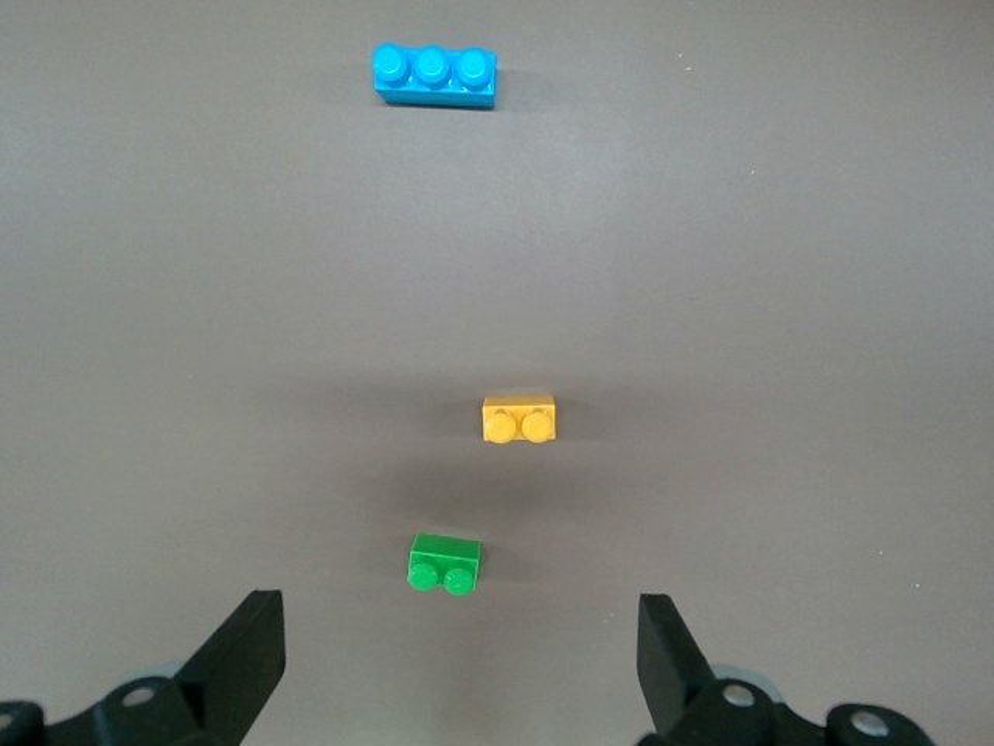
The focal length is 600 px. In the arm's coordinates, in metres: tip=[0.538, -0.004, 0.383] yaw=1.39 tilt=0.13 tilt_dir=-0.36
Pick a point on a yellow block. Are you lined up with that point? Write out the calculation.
Yellow block: pixel (513, 418)
Where the gripper would land: (500, 354)
Error right in the picture ≈ 0.011 m
Error up in the picture ≈ -0.050 m
Picture right, in the arm's axes = (cos(yaw), sin(yaw)) = (cos(1.39), sin(1.39)) = (0.180, 0.984)
Picture up, in the arm's axes = (-sin(yaw), cos(yaw)) = (-0.984, 0.180)
Move = error right × picture right + error up × picture up = 0.011 × (0.180, 0.984) + (-0.050) × (-0.984, 0.180) = (0.051, 0.002) m
Goal = tip + move = (0.538, -0.004) + (0.051, 0.002) = (0.589, -0.002) m
Distance to move = √(0.051² + 0.002²) = 0.051 m
Lined up (within 0.02 m)? 0.051 ≥ 0.02, so no
